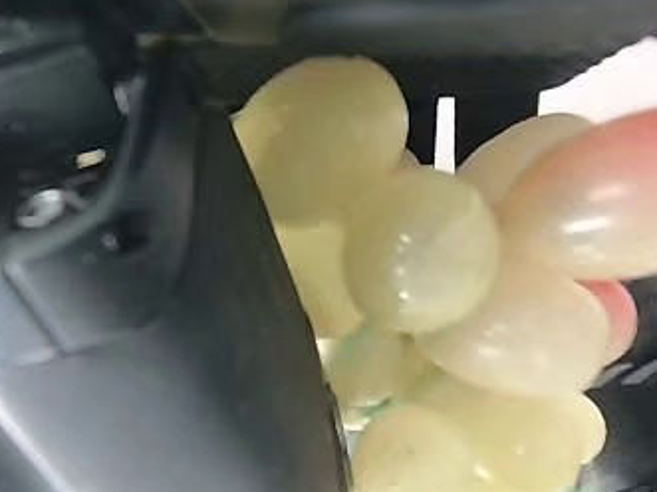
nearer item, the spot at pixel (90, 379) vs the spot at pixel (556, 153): The spot at pixel (90, 379).
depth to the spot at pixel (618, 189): 80 mm.
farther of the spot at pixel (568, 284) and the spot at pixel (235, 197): The spot at pixel (568, 284).
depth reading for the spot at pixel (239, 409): 69 mm.
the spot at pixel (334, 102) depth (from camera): 83 mm.
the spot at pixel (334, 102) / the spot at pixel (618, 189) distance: 40 mm.
